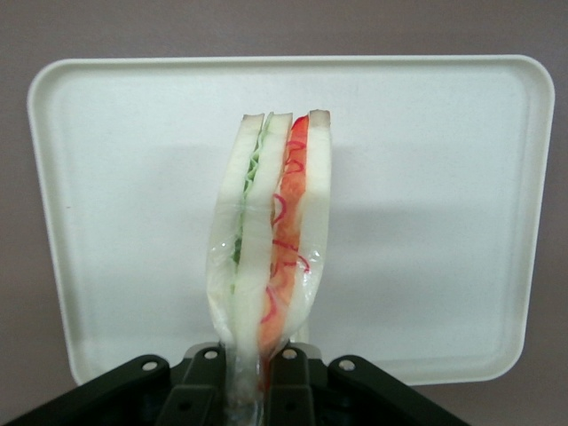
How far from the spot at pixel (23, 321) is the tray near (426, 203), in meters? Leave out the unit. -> 0.342
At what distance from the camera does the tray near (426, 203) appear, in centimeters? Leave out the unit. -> 27.6
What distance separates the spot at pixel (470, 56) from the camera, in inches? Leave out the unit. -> 10.0
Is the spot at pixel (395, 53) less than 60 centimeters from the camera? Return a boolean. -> True
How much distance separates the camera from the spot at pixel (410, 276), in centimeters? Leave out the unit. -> 28.8
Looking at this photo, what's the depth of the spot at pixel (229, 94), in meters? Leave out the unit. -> 0.253
